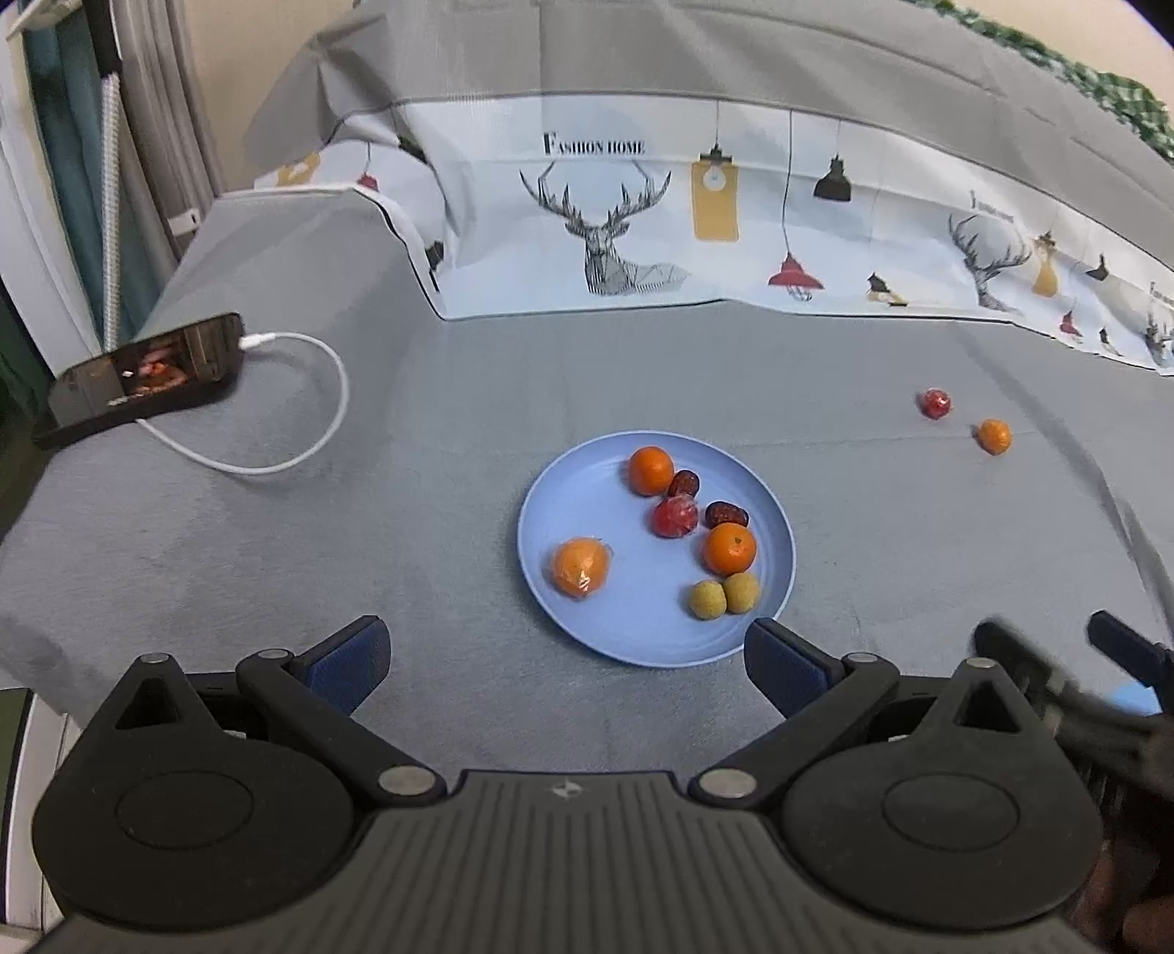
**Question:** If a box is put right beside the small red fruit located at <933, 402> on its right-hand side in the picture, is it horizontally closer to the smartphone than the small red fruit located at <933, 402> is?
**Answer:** no

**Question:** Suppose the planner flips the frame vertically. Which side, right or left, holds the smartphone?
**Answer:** left

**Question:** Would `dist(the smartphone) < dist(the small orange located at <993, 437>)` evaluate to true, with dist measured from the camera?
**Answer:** yes

